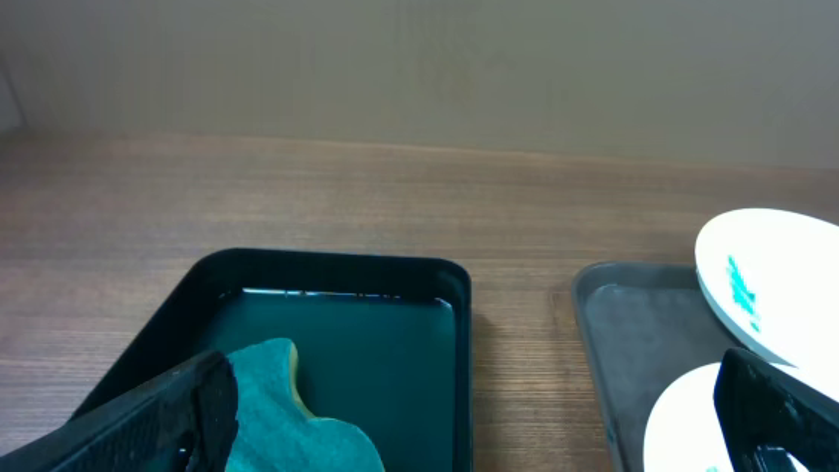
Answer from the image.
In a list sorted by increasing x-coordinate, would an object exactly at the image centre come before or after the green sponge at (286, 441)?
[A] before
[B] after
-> B
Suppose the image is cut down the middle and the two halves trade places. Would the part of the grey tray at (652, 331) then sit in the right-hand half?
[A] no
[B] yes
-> A
